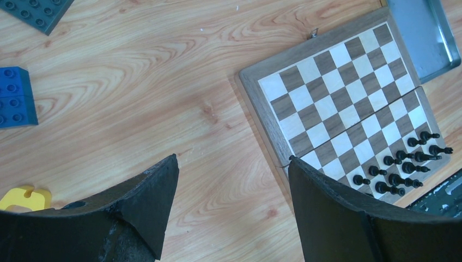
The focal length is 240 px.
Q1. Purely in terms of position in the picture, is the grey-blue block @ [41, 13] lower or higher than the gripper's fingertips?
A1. Higher

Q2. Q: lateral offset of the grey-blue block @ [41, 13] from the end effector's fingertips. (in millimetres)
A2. 224 millimetres left

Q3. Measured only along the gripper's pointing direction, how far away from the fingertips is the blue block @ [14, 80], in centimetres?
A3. 12 centimetres

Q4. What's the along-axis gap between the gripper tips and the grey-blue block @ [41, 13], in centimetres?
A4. 20 centimetres

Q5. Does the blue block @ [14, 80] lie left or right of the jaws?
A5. Left

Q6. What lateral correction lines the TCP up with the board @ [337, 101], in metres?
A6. 0.15 metres right

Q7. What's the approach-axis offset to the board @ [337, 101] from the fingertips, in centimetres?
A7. 18 centimetres

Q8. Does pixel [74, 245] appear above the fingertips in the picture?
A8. No

